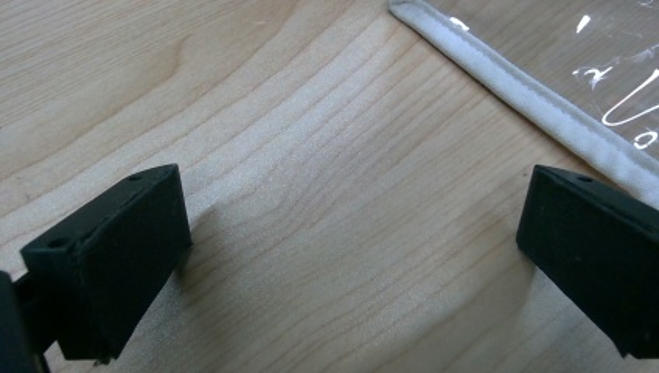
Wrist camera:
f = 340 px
how far between the spot at pixel [322, 145] and the spot at pixel [302, 48]
a. 0.041 m
b. 0.093 m
c. 0.062 m
=> a
What's the distance from my viewpoint to the spot at pixel [603, 205]?
a. 0.088 m
b. 0.124 m
c. 0.062 m
d. 0.175 m
=> c
How far is the spot at pixel [359, 48] from where the picture was taken?
a. 0.248 m
b. 0.124 m
=> b
How far is the spot at pixel [322, 145] from where the picture was taken?
a. 0.109 m
b. 0.051 m
=> a
From the camera, how far is the spot at pixel [14, 120]?
a. 0.186 m
b. 0.110 m
=> b
Given the spot at pixel [199, 325] and the spot at pixel [302, 48], return the one closer to the camera.
a. the spot at pixel [199, 325]
b. the spot at pixel [302, 48]
=> a
